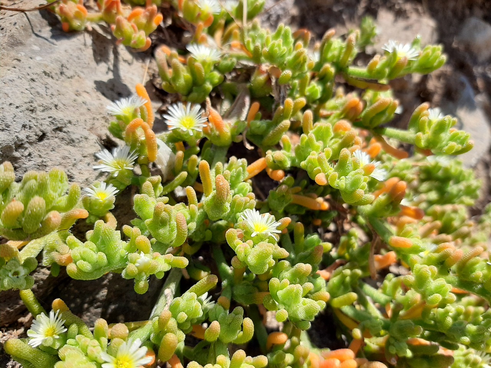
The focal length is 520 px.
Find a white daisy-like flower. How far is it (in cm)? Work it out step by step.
Pixel: (116, 160)
Edge pixels: (93, 166), (137, 156)
Size in pixels = √((137 − 93)² + (166 − 156)²) = 45 px
Actual size ≈ 1.4 cm
Depth = focal length × actual size ÷ size in pixels = 520 × 1.4 ÷ 45 = 16.2 cm
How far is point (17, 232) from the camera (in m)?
0.13
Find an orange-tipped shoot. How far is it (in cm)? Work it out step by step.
Pixel: (147, 104)
Edge pixels: (139, 82), (152, 127)
Size in pixels = √((152 − 139)² + (127 − 82)²) = 47 px
Actual size ≈ 1.5 cm
Depth = focal length × actual size ÷ size in pixels = 520 × 1.5 ÷ 47 = 16.6 cm
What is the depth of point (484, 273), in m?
0.15
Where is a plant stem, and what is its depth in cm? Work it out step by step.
Pixel: (159, 304)
Edge pixels: (139, 338), (180, 268)
Size in pixels = √((180 − 139)² + (338 − 268)²) = 81 px
Actual size ≈ 2.4 cm
Depth = focal length × actual size ÷ size in pixels = 520 × 2.4 ÷ 81 = 15.4 cm
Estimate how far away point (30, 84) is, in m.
0.16
